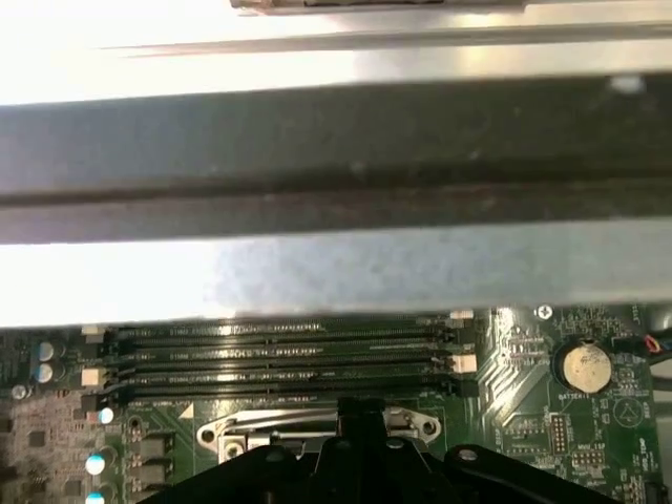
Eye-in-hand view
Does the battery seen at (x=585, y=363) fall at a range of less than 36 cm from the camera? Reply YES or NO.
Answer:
YES
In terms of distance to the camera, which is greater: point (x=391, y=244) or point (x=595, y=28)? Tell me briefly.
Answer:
point (x=595, y=28)
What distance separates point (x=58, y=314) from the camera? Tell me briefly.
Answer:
About 3.4 cm.
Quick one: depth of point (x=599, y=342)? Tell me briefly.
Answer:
Depth: 17.6 cm.
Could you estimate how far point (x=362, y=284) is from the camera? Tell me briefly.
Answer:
It's about 3.3 cm away.
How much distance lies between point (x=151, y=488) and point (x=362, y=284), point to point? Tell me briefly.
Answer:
18.5 cm
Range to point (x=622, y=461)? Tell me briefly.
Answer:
17.3 cm, roughly.
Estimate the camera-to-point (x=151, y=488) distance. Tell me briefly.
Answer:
Roughly 17.2 cm.
